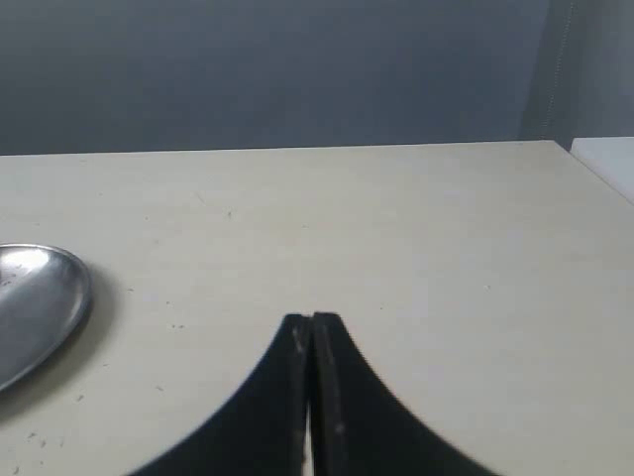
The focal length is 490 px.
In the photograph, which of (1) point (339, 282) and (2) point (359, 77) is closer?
(1) point (339, 282)

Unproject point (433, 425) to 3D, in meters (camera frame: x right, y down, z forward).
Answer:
(0.074, 0.131, 0.310)

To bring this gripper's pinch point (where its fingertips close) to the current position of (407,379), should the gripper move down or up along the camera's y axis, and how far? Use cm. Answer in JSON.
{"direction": "down", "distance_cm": 8.0}

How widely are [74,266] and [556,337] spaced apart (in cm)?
39.8

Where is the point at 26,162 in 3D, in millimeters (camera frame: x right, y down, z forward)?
(-387, -74, 660)

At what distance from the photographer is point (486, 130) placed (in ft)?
3.032

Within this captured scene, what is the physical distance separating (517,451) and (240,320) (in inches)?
8.41

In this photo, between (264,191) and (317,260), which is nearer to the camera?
(317,260)

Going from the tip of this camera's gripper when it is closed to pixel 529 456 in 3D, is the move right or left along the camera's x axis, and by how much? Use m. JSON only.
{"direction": "right", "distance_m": 0.127}

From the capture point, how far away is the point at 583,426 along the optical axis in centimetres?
30.8

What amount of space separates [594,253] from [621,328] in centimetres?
10.3

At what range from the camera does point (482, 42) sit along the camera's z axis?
2.752 ft

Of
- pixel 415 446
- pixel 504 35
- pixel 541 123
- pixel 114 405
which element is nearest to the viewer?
pixel 415 446

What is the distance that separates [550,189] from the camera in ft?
1.888

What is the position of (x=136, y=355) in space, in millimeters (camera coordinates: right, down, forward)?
(-132, 102, 363)

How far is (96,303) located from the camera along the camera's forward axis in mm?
412

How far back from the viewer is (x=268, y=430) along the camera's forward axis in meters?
0.069

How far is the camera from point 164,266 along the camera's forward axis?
18.00 inches

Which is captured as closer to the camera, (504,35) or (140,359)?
(140,359)

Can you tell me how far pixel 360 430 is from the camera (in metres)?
0.070

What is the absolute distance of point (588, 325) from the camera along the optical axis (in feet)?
1.260

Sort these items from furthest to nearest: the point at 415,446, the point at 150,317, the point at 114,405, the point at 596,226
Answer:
the point at 596,226
the point at 150,317
the point at 114,405
the point at 415,446

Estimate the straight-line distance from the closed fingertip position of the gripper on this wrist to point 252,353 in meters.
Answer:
0.256

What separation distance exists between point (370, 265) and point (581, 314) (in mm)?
175

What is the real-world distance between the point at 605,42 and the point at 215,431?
90.0 cm

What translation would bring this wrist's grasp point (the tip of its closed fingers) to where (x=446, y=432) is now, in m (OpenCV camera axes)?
(0.082, 0.102, 0.186)

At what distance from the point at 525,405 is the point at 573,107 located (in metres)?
0.691
